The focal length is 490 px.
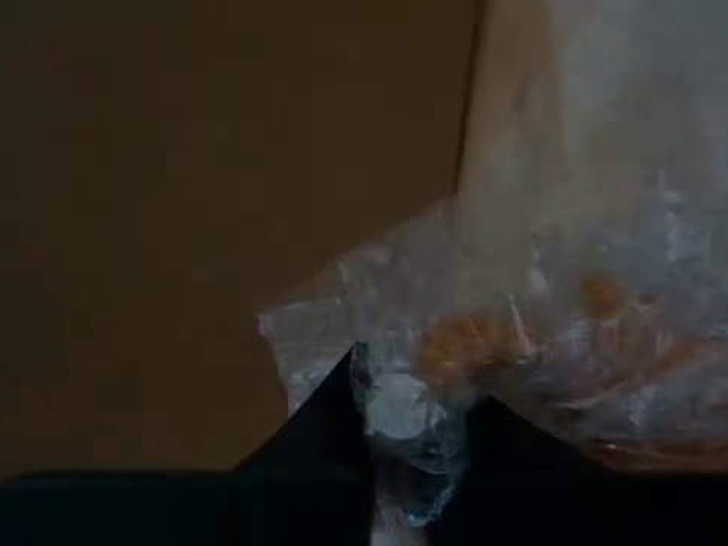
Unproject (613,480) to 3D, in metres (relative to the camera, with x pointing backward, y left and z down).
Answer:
(-0.035, -0.017, 0.014)

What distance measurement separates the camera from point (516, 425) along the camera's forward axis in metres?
0.07

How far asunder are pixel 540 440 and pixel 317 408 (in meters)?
0.03

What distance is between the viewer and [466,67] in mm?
217

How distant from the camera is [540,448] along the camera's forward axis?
62 millimetres

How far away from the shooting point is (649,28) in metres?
0.18

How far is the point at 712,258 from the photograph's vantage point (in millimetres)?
154

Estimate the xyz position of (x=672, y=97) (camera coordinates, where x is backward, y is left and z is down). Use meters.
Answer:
(-0.171, -0.105, -0.060)

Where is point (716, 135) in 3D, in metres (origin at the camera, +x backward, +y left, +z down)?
(-0.161, -0.112, -0.044)

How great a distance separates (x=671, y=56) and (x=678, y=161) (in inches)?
1.47

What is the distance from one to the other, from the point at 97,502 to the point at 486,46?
8.86 inches

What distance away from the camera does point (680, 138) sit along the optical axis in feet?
0.55

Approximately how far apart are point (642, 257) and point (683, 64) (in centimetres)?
6.8

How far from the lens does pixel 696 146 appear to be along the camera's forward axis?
164 mm

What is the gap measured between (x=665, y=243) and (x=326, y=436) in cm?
14.5

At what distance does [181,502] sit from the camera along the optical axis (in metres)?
0.03

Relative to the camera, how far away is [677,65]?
17.1 cm
